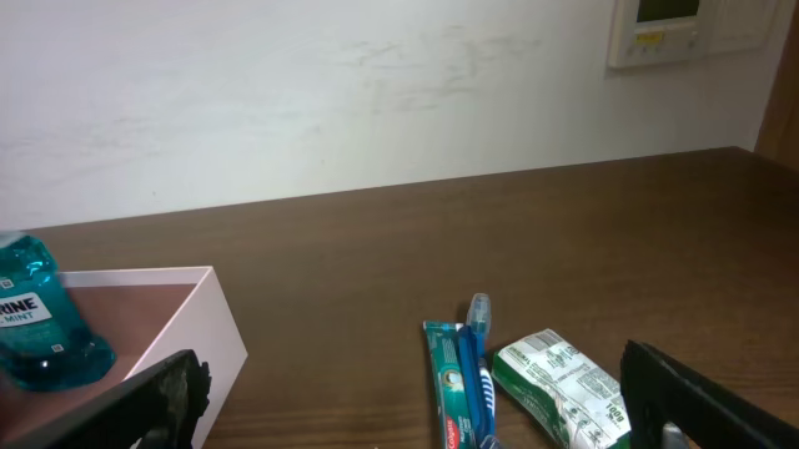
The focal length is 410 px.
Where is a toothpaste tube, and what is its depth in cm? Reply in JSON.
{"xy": [442, 331], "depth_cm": 32.8}
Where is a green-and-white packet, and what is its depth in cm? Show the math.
Pixel: (567, 392)
Edge pixels: (541, 422), (596, 366)
Span in pixels = sqrt((596 - 541)^2 + (422 - 366)^2) = 78 px
Actual span ≈ 5.1 cm
Depth = focal length * actual span / span in pixels = 410 * 5.1 / 78 = 26.8 cm
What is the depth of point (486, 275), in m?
0.408
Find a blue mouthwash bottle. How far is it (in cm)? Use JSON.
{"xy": [56, 357], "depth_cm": 31.1}
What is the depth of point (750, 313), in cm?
32.5
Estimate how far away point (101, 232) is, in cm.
59.2
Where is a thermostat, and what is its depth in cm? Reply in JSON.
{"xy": [662, 35], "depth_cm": 53.8}
